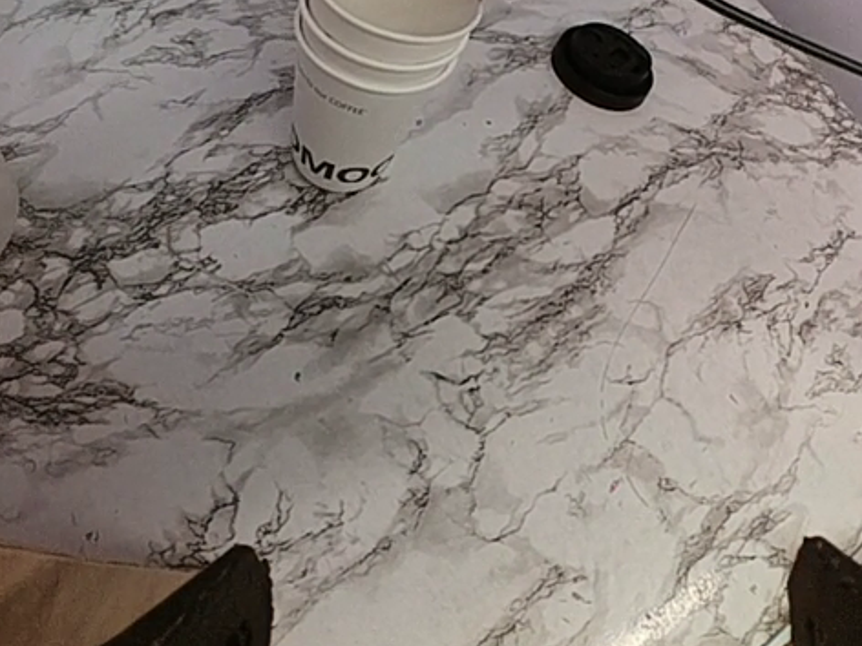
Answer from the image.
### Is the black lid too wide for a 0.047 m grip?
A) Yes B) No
A

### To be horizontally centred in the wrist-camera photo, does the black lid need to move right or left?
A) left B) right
A

